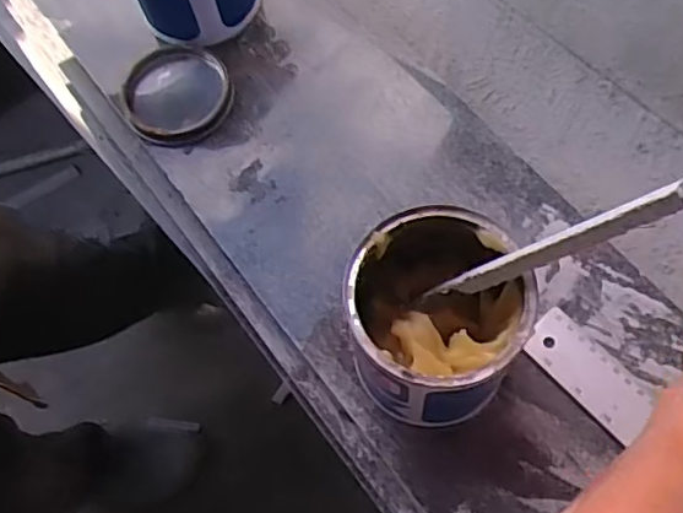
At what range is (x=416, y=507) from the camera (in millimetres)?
456

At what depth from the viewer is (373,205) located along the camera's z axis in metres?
0.524

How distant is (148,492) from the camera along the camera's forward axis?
1.161 m

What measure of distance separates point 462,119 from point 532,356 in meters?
0.198

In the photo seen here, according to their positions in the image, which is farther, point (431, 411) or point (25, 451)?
point (25, 451)

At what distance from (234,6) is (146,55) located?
0.286ft

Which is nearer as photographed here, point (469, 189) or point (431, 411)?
point (431, 411)

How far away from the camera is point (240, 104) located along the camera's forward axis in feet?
1.878

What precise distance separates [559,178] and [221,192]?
0.285 m

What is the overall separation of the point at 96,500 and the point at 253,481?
1.083 feet

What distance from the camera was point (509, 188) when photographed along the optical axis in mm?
523

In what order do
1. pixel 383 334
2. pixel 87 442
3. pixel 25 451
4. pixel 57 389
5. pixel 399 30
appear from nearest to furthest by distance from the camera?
pixel 383 334 → pixel 399 30 → pixel 25 451 → pixel 87 442 → pixel 57 389

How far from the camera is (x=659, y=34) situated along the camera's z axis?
1.760 feet

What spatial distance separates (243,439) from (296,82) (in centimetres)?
90.2

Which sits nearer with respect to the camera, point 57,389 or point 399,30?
point 399,30

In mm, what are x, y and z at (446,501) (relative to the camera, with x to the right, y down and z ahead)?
(67, 154, 440)

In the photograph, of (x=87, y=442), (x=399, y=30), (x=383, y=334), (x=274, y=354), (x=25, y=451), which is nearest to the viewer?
(x=383, y=334)

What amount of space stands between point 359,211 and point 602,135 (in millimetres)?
239

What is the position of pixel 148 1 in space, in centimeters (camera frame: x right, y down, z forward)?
(-15.5, -20.5, 56.9)

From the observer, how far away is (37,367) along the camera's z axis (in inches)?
44.85

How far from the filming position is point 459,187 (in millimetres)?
526

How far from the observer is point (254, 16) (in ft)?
1.984

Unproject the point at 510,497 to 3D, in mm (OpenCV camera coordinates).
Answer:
(107, 152, 440)
